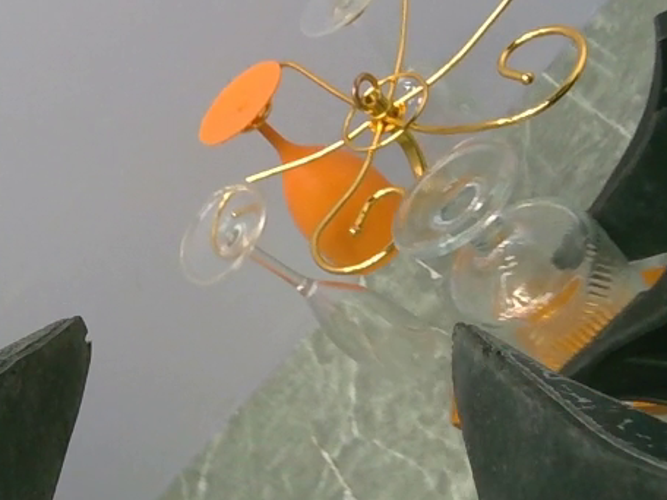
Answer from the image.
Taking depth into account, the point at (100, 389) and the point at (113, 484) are 5.6 inches apart.
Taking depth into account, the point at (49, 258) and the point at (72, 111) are 5.7 inches apart.
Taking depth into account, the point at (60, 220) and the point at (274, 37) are 10.6 inches apart.
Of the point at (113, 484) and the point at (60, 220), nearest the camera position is the point at (60, 220).
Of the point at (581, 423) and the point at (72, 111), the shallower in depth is the point at (581, 423).
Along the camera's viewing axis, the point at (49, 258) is 23.5 inches out.
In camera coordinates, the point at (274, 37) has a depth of 24.0 inches.
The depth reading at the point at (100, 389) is 26.8 inches.
